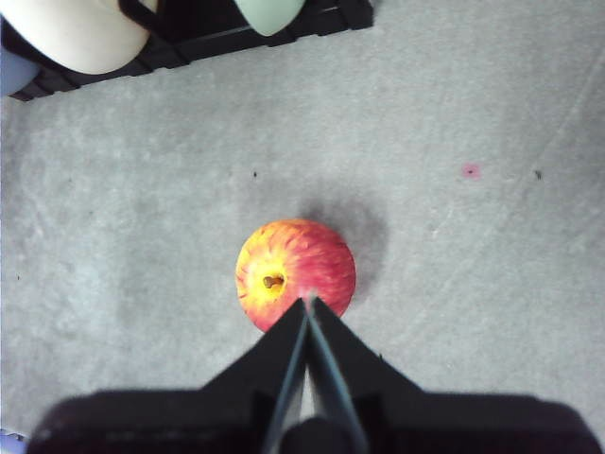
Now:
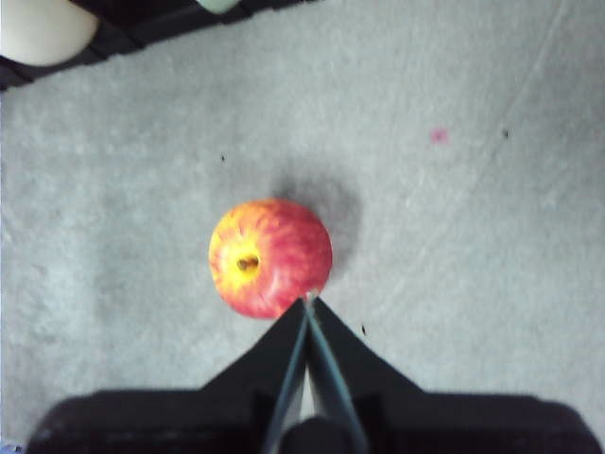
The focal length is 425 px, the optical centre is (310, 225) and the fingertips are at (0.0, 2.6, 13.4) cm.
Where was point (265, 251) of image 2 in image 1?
[291, 270]
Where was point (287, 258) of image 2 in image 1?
[313, 280]
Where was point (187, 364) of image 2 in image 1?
[202, 373]
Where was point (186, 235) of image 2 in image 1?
[213, 246]
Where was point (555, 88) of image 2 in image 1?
[591, 133]
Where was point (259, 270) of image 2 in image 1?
[284, 288]
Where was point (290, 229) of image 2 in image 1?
[318, 251]
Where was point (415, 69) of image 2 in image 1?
[451, 103]
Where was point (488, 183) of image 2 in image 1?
[517, 223]
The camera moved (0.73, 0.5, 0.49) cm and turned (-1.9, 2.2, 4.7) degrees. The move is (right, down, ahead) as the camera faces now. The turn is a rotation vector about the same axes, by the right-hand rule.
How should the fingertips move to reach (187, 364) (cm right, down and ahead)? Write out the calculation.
Match in image 1: (202, 373)
Lens distortion: small
Without the rotation = (202, 373) rotated by (1.9, -2.2, -4.7) degrees = (198, 368)
Disparity in x = 198 - 187 = 11 px
Pixels from centre = 198 - 310 = -112 px
Depth = (focal length * move right - pixels from centre * move ahead) / disparity = (425 * 0.73 - (-112) * 0.49) / 11 = (310.25 - (-54.88)) / 11 = 365.13 / 11 = 33.2 cm
Right of the camera = (x - centre x) * depth / focal length = (187 - 310) * 33.2 / 425 = -9.6 cm
Down from the camera = (y - centre y) * depth / focal length = (364 - 225) * 33.2 / 425 = 10.9 cm
Offset = (right, down, depth) - fingertips = (-9.6, 10.9, 33.2) - (0.0, 2.6, 13.4) = (-9.6, 8.3, 19.8) cm
Between the fingers? no
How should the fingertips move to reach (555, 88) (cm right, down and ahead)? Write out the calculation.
Match in image 1: (591, 133)
Lens distortion: small
Without the rotation = (591, 133) rotated by (1.9, -2.2, -4.7) degrees = (562, 99)
Disparity in y = 99 - 88 = 11 px
Pixels from centre = 99 - 225 = -126 px
Depth = (focal length * move down - pixels from centre * move ahead) / disparity = (425 * 0.5 - (-126) * 0.49) / 11 = (212.5 - (-61.74)) / 11 = 274.24 / 11 = 24.9 cm
Right of the camera = (x - centre x) * depth / focal length = (555 - 310) * 24.9 / 425 = 14.4 cm
Down from the camera = (y - centre y) * depth / focal length = (88 - 225) * 24.9 / 425 = -8.0 cm
Offset = (right, down, depth) - fingertips = (14.4, -8.0, 24.9) - (0.0, 2.6, 13.4) = (14.4, -10.6, 11.5) cm
Between the fingers? no
